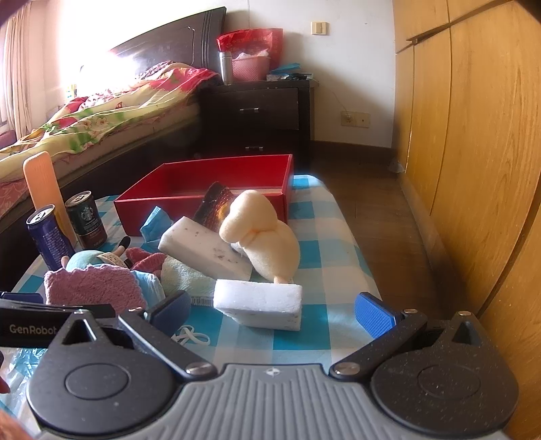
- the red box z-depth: 36 cm.
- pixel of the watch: No watch visible.
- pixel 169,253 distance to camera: 24 cm.
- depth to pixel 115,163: 70 cm.
